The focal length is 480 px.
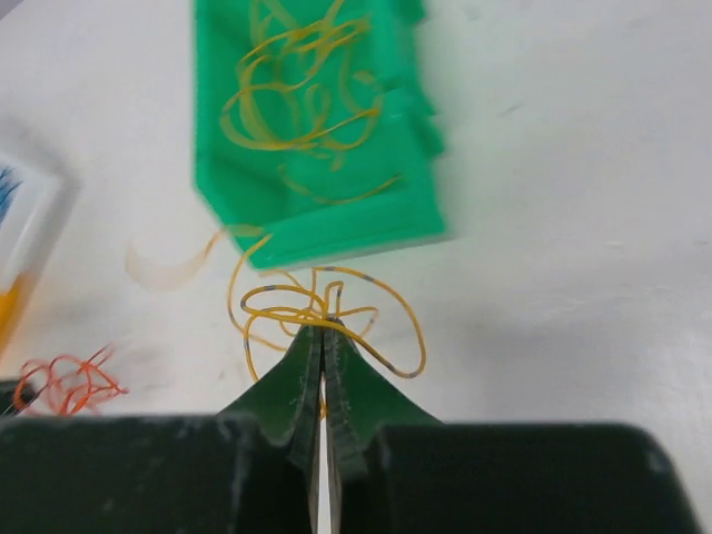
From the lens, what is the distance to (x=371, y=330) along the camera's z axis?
284mm

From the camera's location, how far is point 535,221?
25.4cm

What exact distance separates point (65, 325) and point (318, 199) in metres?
0.274

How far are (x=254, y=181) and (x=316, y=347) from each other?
19.5 cm

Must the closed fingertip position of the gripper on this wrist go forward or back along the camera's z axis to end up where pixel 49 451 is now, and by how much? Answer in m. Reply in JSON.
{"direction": "back", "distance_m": 0.118}

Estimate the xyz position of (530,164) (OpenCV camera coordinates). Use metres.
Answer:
(0.092, -0.054, 0.260)

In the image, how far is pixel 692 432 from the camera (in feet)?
0.694

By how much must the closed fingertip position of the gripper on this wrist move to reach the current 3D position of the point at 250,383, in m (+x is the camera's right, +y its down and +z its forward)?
(-0.060, 0.058, 0.167)

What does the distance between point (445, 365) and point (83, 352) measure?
1.026 ft

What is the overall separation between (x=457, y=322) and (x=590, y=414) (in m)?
0.075

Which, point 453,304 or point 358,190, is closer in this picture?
point 453,304

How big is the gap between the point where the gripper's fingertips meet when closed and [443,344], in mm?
131

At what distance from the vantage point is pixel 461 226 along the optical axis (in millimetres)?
271

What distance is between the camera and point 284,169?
32.1 centimetres

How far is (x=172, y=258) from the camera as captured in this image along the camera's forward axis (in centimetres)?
36.7

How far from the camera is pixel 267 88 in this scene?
31.4 cm

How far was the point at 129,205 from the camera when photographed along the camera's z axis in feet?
1.315

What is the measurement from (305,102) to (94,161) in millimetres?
236

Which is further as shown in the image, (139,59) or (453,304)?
(139,59)

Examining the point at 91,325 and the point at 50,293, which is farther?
the point at 50,293

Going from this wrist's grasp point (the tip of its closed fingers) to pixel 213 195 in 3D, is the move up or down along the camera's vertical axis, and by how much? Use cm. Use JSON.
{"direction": "up", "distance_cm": 5.8}

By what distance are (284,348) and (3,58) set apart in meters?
0.539

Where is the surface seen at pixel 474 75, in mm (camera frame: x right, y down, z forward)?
(68, -111, 282)

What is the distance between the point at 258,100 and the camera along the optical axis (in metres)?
0.302

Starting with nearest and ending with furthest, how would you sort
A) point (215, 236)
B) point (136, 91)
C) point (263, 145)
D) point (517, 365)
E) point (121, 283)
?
point (517, 365)
point (263, 145)
point (215, 236)
point (121, 283)
point (136, 91)

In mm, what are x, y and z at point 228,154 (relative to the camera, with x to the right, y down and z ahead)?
(-73, -65, 272)

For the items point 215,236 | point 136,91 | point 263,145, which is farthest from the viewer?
point 136,91
